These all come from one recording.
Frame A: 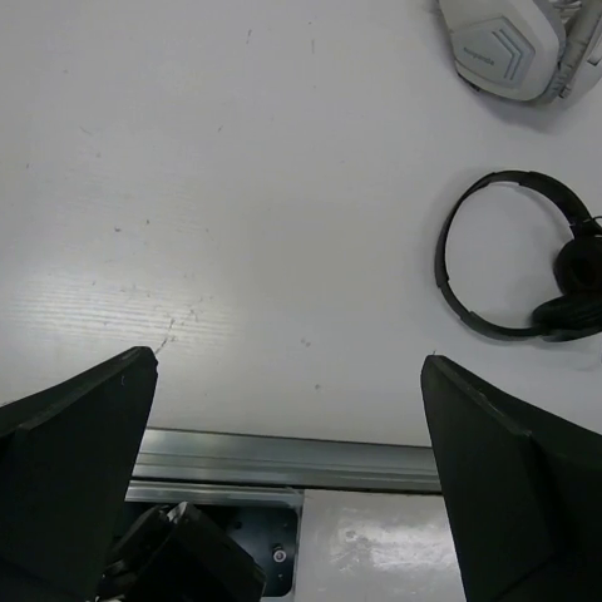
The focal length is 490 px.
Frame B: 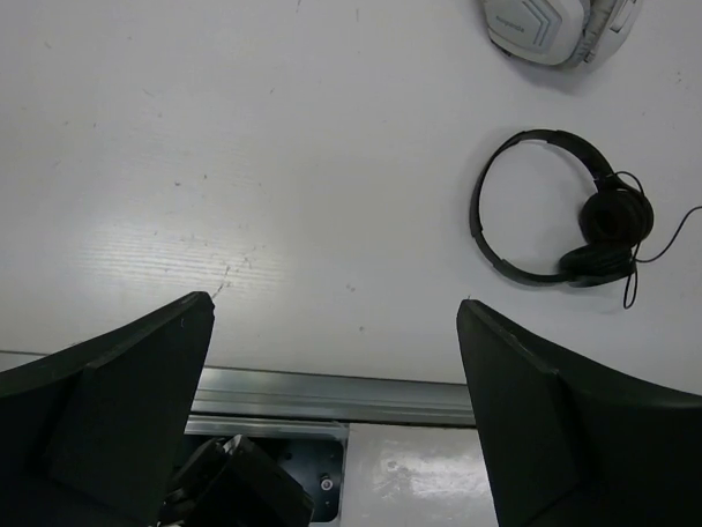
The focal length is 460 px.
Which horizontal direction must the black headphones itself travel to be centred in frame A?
left
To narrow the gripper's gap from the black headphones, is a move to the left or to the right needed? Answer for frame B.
right
